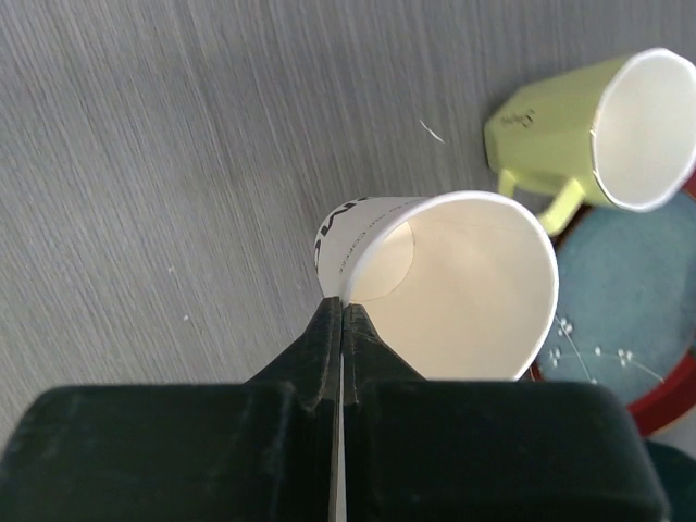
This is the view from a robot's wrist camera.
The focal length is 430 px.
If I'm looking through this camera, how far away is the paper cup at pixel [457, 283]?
8.0 inches
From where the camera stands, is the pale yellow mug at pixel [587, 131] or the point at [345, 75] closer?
The pale yellow mug at pixel [587, 131]
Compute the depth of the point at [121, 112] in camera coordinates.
9.6 inches
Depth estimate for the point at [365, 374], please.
3.2 inches
